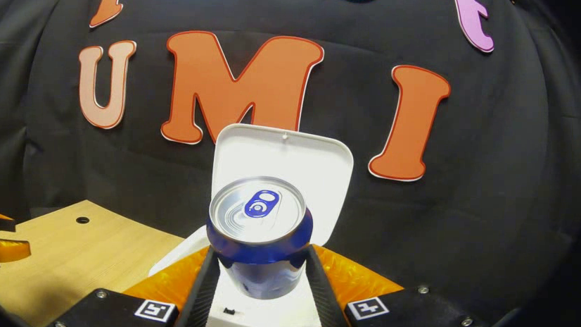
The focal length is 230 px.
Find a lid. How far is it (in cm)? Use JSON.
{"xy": [304, 158], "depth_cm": 26.1}
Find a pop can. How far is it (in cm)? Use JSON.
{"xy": [258, 217], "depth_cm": 10.9}
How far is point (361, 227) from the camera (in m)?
0.482
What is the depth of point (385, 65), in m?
0.352
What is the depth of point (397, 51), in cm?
33.7
